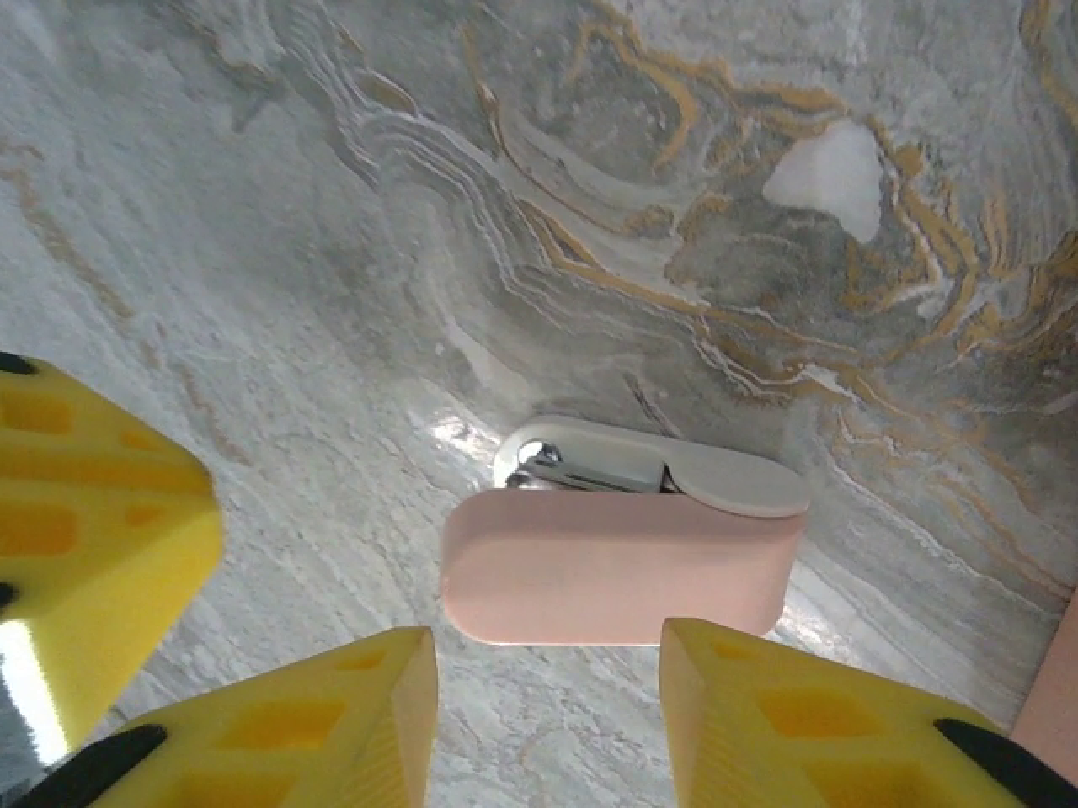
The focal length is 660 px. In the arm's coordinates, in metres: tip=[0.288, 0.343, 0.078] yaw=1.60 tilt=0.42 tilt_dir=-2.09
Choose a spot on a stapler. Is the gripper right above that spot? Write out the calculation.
Stapler: pixel (615, 564)
Spot straight below the gripper: (582, 599)
Offset right in the picture ≈ 0.005 m
Offset up in the picture ≈ 0.005 m
Picture right, in the arm's axes = (cos(yaw), sin(yaw)) = (cos(1.60), sin(1.60)) = (-0.029, 1.000)
Picture up, in the arm's axes = (-sin(yaw), cos(yaw)) = (-1.000, -0.029)
Move = offset right × picture right + offset up × picture up = 0.005 × (-0.029, 1.000) + 0.005 × (-1.000, -0.029) = (-0.005, 0.005) m
Target = tip + move = (0.288, 0.343) + (-0.005, 0.005) = (0.283, 0.348) m
Length of the move = √((-0.005)² + 0.005²) = 0.007 m
Lined up (within 0.02 m)? 0.007 < 0.02, so yes
